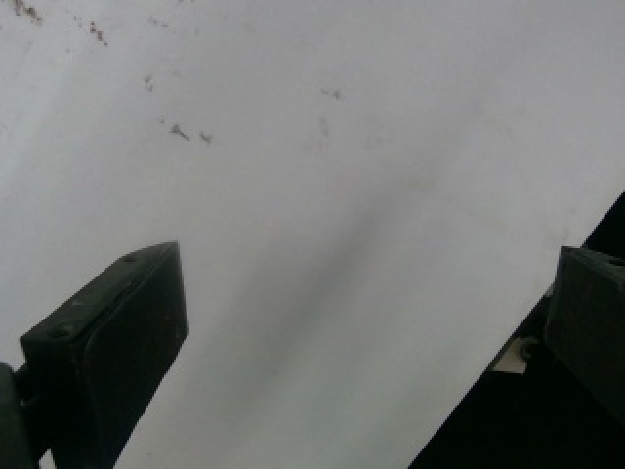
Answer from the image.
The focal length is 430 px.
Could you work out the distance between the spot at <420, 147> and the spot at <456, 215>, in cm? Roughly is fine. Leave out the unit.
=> 4
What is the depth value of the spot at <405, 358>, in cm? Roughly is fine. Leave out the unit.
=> 22
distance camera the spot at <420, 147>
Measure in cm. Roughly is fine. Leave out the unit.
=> 20
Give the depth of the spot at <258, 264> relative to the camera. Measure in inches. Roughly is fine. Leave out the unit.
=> 8
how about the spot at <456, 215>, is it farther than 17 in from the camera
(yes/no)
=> no
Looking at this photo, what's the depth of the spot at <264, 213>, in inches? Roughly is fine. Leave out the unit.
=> 7
